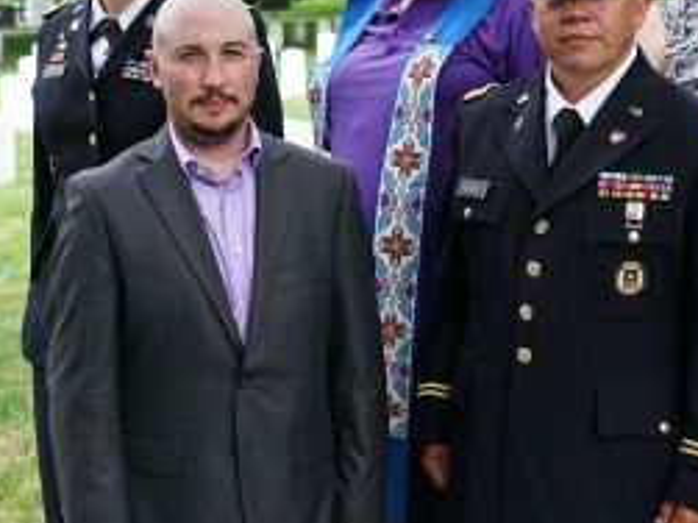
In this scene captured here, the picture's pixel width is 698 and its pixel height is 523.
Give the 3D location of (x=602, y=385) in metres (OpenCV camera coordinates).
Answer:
(0.46, 0.23, 2.85)

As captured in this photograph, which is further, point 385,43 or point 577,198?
point 385,43

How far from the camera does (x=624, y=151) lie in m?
2.85

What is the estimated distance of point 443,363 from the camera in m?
3.14

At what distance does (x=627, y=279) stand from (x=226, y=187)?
0.79 m

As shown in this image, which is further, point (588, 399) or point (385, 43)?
point (385, 43)

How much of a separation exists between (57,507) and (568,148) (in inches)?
55.3

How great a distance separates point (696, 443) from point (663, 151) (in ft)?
1.78

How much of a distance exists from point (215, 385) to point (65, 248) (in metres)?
0.37

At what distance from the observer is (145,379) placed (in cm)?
300

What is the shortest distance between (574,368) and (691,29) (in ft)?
3.10

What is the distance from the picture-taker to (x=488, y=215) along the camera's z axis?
9.69 ft

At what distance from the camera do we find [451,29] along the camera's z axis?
11.0 ft

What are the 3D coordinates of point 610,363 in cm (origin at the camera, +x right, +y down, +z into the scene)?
(48, 19, 287)

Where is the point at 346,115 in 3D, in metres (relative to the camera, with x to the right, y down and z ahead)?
(0.00, -0.32, 3.47)

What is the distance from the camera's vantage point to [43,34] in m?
3.67

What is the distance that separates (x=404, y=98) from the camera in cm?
334

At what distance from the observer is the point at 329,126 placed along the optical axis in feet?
11.5

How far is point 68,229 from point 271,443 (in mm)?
549

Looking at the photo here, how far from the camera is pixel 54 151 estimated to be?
3552 millimetres

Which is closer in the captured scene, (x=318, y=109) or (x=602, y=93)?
(x=602, y=93)
